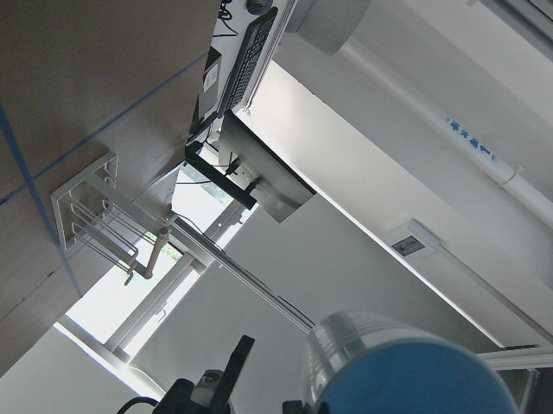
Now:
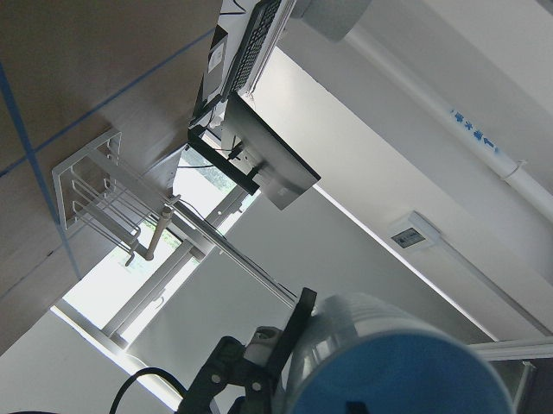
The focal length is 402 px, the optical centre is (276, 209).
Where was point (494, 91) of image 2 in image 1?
[489, 99]
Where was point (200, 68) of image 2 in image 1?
[195, 90]
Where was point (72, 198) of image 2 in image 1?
[71, 220]
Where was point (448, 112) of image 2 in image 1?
[444, 121]
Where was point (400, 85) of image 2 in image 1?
[396, 95]
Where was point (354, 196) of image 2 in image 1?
[353, 205]
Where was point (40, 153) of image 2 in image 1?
[39, 179]
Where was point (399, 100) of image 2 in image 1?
[395, 110]
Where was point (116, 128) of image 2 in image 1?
[113, 151]
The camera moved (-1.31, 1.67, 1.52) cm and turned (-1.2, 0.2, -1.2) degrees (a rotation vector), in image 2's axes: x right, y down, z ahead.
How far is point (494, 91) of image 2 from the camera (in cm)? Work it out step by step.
Match in image 1: (489, 99)
Lens distortion: small
Without the rotation = (489, 99) rotated by (1.2, -0.2, 1.2) degrees = (491, 95)
Parallax in y = 95 − 91 = 4 px, too small to triangulate
Depth ≈ 246.5 cm
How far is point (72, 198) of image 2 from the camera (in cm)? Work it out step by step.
Match in image 1: (71, 220)
Lens distortion: small
Without the rotation = (71, 220) rotated by (1.2, -0.2, 1.2) degrees = (69, 207)
Parallax in y = 207 − 198 = 9 px, too small to triangulate
Depth ≈ 75.1 cm
